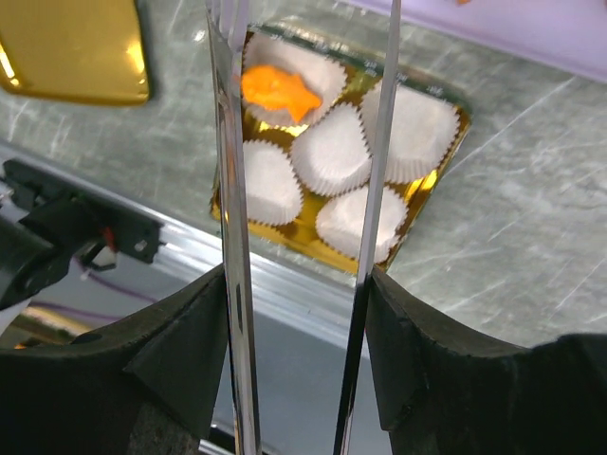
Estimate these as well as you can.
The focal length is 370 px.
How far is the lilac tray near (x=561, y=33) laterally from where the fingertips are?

0.171 m to the right

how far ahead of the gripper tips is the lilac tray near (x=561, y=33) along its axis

About 0.176 m

